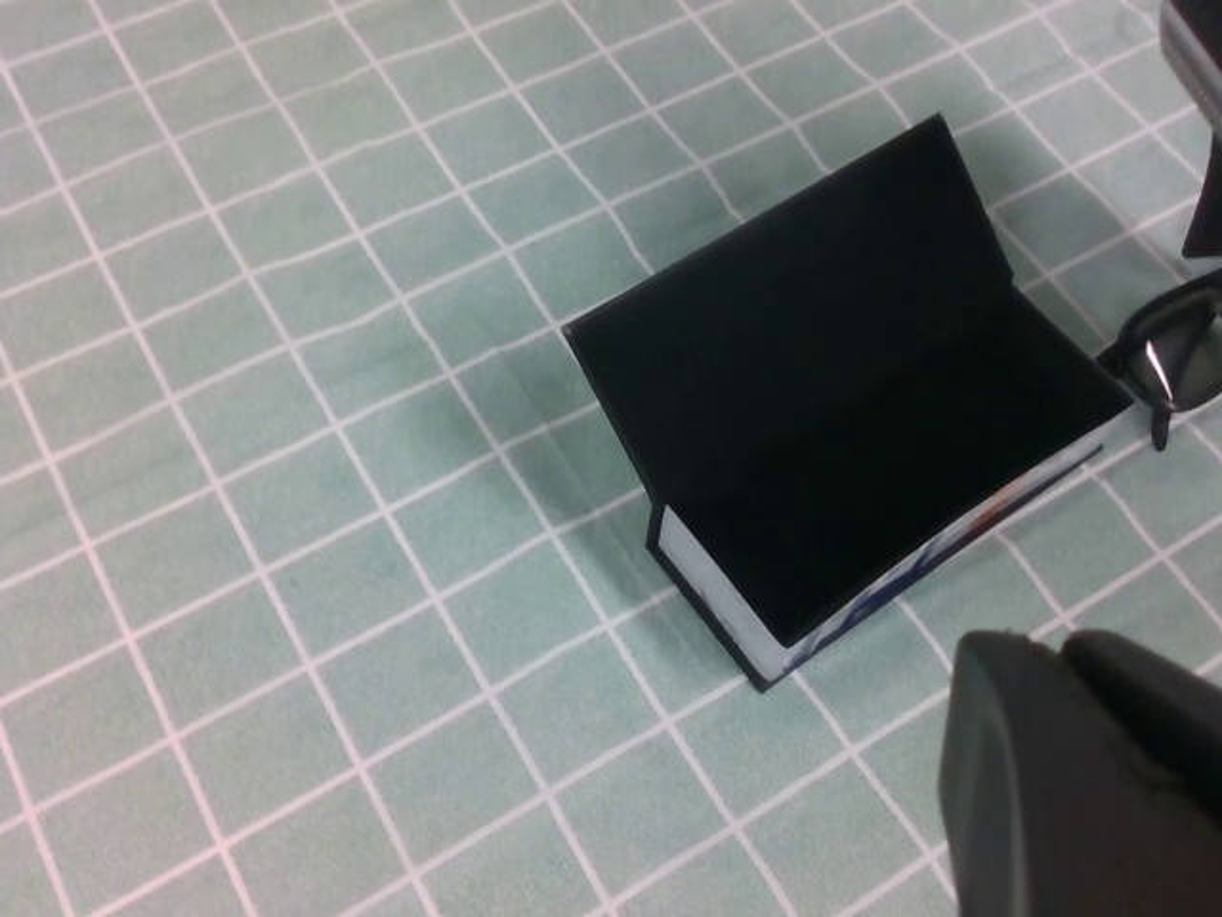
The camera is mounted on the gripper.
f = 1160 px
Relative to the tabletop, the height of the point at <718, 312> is 2.4 inches.
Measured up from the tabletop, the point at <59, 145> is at 0.0 inches.
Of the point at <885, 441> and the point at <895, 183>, the point at <885, 441> is lower.
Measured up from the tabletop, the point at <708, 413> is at 1.9 inches.
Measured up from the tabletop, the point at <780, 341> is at 2.0 inches.
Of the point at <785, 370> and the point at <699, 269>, the point at <699, 269> is higher.
